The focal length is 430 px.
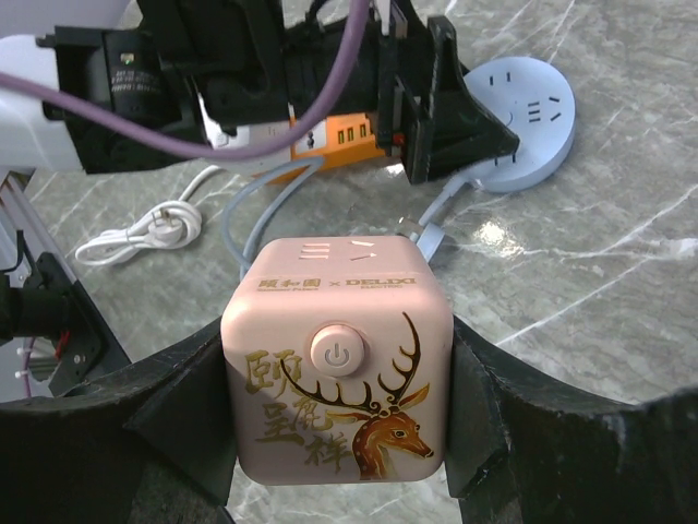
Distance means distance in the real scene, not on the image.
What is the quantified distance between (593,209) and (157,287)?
0.461 meters

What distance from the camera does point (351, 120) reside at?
15.03 inches

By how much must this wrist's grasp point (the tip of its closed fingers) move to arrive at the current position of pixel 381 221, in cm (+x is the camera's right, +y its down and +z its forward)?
(2.7, -5.3, 24.2)

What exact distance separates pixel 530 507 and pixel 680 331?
0.289m

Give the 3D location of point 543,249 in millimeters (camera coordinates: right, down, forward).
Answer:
(143, -8, 328)

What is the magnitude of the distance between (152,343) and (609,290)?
46.9 cm

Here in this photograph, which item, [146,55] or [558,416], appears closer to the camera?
[558,416]

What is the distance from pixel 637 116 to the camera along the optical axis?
1.023 feet

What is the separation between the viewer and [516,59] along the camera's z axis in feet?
1.070

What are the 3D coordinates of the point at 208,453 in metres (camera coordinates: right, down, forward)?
(-0.036, 0.047, 0.103)

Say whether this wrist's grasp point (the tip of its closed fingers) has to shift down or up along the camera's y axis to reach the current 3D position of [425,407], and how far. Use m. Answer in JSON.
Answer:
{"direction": "down", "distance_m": 0.017}

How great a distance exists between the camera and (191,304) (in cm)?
48.0

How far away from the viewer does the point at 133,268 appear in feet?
1.743

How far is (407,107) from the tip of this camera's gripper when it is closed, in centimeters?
16.6

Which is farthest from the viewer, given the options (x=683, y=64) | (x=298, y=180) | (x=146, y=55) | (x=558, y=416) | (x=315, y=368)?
(x=298, y=180)

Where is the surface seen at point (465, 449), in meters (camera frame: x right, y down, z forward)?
(0.024, 0.042, 0.095)

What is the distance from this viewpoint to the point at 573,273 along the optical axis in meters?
0.317

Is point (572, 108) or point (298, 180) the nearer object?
point (572, 108)

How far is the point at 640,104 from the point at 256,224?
348 millimetres

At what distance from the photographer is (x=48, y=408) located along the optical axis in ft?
0.191

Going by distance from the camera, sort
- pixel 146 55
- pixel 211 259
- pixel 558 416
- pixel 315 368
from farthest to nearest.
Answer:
pixel 211 259 > pixel 146 55 > pixel 315 368 > pixel 558 416

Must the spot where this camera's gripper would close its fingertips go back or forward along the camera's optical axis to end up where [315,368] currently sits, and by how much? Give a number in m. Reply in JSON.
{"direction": "back", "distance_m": 0.048}

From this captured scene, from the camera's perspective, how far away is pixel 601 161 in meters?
0.318

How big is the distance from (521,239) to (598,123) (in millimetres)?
103

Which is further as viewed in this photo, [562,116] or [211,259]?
[211,259]

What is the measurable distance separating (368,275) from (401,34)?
0.616ft

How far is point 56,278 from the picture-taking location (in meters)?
0.581
